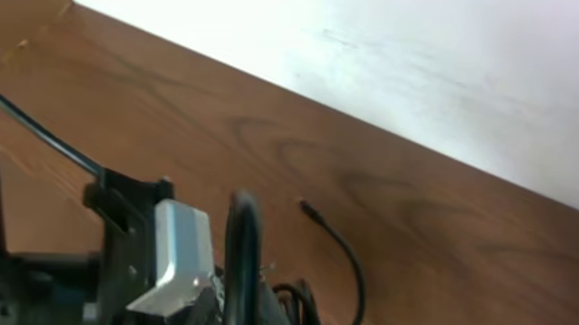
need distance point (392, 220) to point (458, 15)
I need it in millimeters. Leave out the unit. 267
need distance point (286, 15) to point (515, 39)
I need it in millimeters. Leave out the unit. 283
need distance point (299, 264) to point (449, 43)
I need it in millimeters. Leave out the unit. 319
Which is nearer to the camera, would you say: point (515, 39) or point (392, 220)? point (515, 39)
